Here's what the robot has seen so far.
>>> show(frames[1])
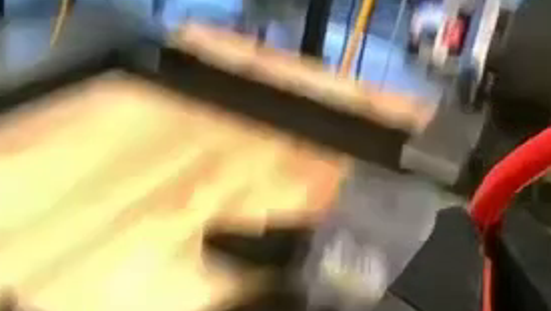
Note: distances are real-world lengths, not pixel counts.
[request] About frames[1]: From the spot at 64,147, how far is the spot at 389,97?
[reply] Around 316 millimetres
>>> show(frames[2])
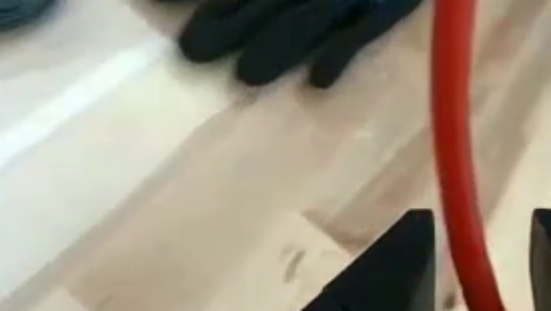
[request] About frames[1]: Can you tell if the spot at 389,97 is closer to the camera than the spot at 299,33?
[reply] Yes
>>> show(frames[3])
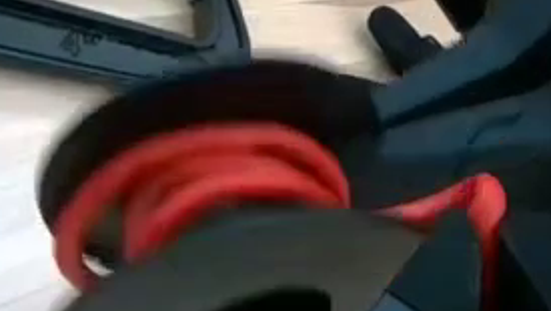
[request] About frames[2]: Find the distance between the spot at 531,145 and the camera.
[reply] Around 350 millimetres
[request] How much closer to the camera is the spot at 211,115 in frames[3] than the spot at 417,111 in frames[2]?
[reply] 211 millimetres
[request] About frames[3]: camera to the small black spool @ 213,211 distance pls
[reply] Around 117 millimetres
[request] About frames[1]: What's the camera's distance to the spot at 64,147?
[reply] Around 515 millimetres
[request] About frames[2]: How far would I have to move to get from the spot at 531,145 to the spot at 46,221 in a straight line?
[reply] Around 246 millimetres
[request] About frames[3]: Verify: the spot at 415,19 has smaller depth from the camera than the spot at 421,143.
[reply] No
